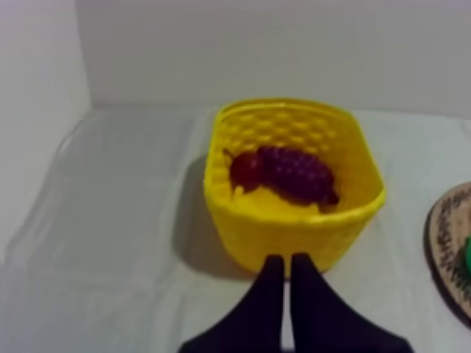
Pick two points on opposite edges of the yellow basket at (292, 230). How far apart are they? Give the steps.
Real size ≈ 18.7 cm
Opposite edges: (204, 187), (384, 187)
Apparent size = 384 - 204 = 180 px
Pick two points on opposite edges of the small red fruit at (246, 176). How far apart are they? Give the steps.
Real size ≈ 5.7 cm
Opposite edges: (246, 152), (246, 192)
Apparent size = 192 - 152 = 40 px
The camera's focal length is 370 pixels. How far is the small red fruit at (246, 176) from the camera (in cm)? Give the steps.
Depth = focal length × real size / apparent size = 370 × 5.7 / 40 = 52.7 cm
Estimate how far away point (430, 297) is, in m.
0.394
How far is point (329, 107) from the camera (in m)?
0.514
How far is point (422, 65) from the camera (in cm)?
68.8
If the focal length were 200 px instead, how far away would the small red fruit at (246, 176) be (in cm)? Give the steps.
Depth = focal length × real size / apparent size = 200 × 5.7 / 40 = 28.5 cm
